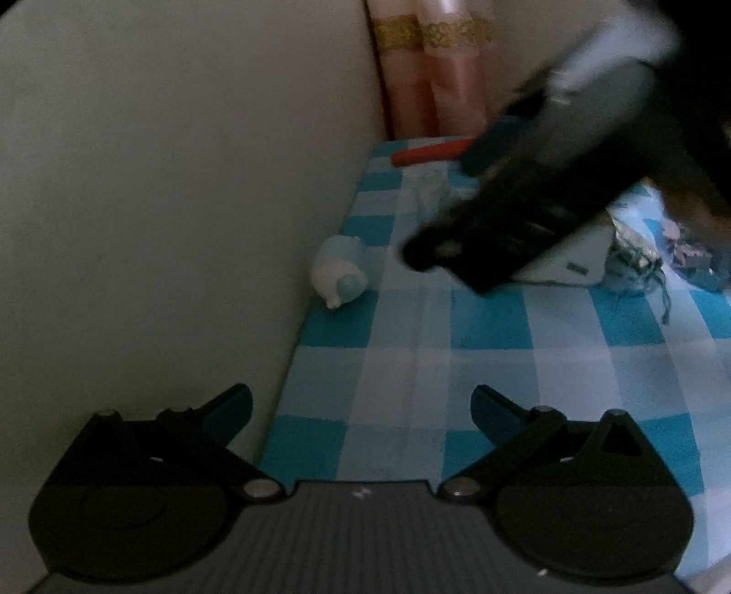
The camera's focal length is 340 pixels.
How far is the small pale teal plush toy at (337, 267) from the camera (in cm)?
24.9
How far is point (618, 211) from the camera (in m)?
0.278
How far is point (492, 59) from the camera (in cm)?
48.8
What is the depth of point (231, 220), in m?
0.168
